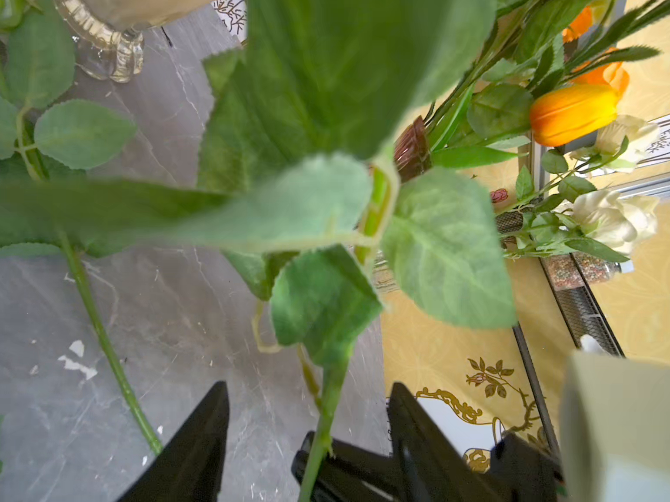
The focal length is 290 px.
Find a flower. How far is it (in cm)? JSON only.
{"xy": [576, 109], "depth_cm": 18.9}
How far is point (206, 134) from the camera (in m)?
0.078
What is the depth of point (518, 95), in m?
0.220
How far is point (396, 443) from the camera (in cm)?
8.0
